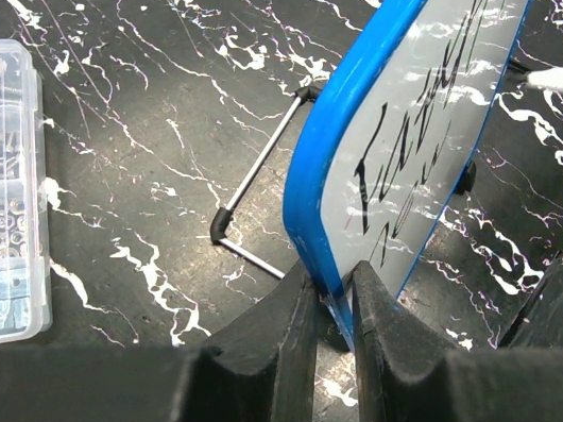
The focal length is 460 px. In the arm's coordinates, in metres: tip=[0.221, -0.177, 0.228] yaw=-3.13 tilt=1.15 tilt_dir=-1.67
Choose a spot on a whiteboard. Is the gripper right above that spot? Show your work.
Whiteboard: at (397, 116)
Going straight down, the gripper lands at: (333, 265)
Offset right in the image ≈ 0.002 m
Offset up in the image ≈ 0.027 m
Image right, in the arm's axes = (cos(yaw), sin(yaw)) = (cos(-3.13), sin(-3.13)) = (-1.000, -0.012)
Image up, in the arm's axes = (-sin(yaw), cos(yaw)) = (0.012, -1.000)
Move = offset right × image right + offset up × image up = 0.002 × (-1.000, -0.012) + 0.027 × (0.012, -1.000) = (-0.002, -0.027) m
Target = tip + move = (0.221, -0.177) + (-0.002, -0.027) = (0.219, -0.204) m
Length of the move = √((-0.002)² + (-0.027)²) = 0.027 m
Lined up (within 0.02 m)? 0.027 ≥ 0.02, so no
